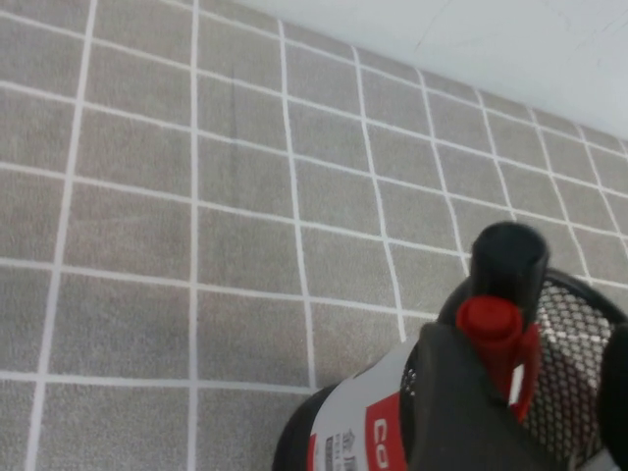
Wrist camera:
The distance from the camera to the point at (x=404, y=311) comes out to 27.3 centimeters.
Of the point at (x=610, y=30) and the point at (x=44, y=271), the shallower in depth is the point at (x=44, y=271).
The estimated distance from the point at (x=610, y=30) to the point at (x=220, y=340) is 33.0 centimeters.
Comparing the point at (x=352, y=64) with the point at (x=220, y=340), the nearer to the camera is the point at (x=220, y=340).
